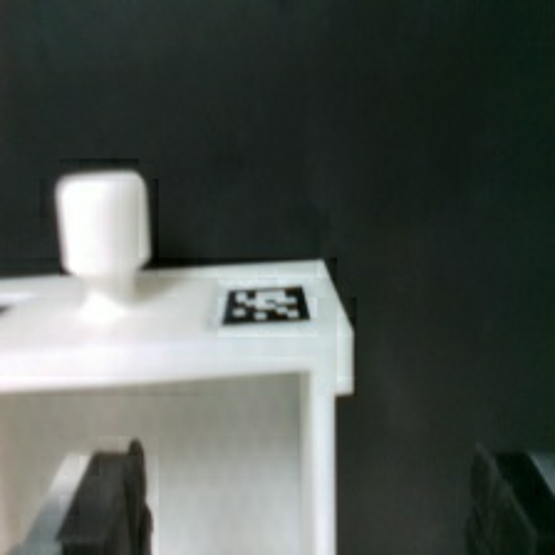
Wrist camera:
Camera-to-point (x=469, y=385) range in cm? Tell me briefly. It's about 13.5cm away.
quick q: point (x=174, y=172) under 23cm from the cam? Yes.
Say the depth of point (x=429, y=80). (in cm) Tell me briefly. It's roughly 11.9cm from the lens.
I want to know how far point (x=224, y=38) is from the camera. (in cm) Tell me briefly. Looks like 11.5cm.
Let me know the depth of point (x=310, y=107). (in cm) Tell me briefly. Depth: 11.9cm.
